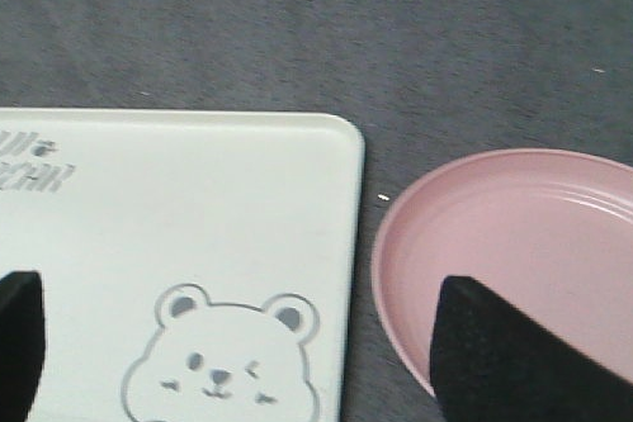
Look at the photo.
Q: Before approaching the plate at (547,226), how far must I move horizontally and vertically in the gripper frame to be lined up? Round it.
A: 19 centimeters right, then 11 centimeters down
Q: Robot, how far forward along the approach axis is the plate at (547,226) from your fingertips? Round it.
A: 25 centimeters
